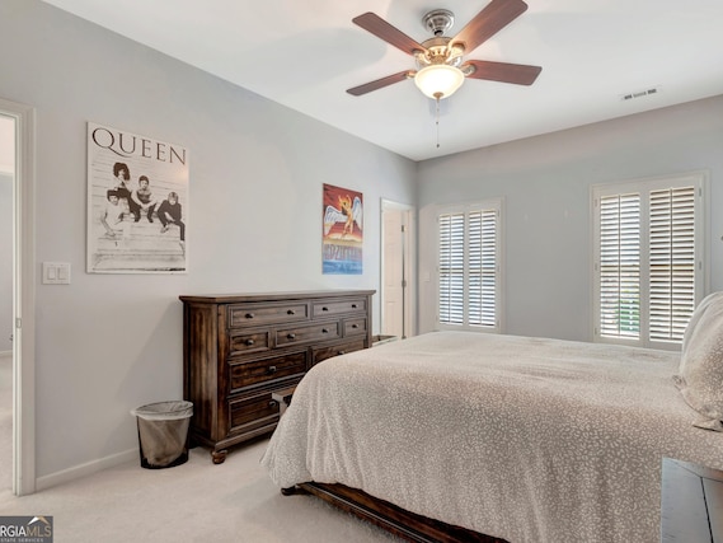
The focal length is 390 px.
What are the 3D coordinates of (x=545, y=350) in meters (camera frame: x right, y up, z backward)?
(1.09, -0.46, -2.26)

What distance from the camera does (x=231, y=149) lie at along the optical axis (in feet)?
10.6

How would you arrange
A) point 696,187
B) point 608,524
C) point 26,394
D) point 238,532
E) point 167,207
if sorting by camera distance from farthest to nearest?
point 696,187, point 167,207, point 26,394, point 238,532, point 608,524

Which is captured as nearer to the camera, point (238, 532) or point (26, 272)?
point (238, 532)

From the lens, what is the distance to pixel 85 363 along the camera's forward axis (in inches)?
97.6

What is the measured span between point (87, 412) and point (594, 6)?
3844 millimetres

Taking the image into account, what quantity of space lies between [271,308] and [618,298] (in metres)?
3.31

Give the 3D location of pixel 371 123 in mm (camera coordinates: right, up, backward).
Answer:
(112, 1515, -4022)

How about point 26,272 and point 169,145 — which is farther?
point 169,145

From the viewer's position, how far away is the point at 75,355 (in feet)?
8.00

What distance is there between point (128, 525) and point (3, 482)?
1020mm

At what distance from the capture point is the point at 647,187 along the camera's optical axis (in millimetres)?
3600

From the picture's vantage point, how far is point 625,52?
8.59 feet

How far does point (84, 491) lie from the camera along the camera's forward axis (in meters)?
2.28

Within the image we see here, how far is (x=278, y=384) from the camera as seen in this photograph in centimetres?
297

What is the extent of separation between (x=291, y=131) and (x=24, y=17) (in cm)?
189

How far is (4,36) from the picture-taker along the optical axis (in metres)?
2.19

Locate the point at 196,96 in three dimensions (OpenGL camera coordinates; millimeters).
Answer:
(-1233, 1318, -3002)

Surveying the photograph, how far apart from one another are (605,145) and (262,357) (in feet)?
12.6

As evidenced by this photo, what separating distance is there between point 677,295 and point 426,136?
9.55ft

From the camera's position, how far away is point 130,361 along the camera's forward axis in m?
2.67

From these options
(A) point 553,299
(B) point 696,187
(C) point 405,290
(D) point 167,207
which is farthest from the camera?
(C) point 405,290

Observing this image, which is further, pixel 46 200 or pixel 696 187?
pixel 696 187
